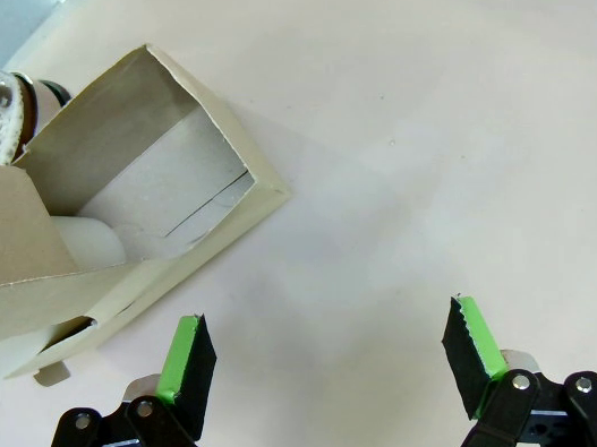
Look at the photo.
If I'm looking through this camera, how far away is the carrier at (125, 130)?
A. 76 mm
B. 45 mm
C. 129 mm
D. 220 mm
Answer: D
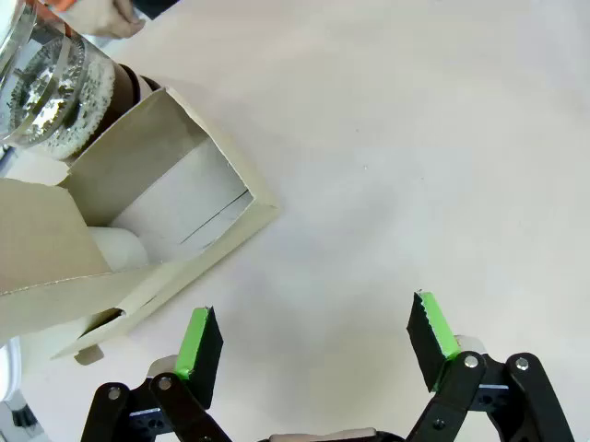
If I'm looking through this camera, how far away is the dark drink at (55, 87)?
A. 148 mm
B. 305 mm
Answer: A
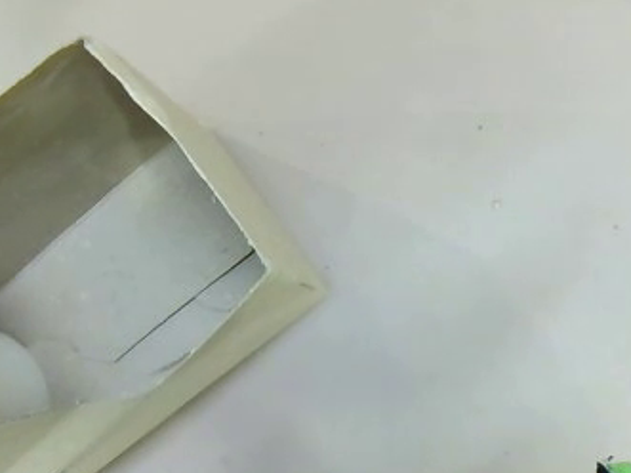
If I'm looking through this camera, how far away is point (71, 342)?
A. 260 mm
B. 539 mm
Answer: A
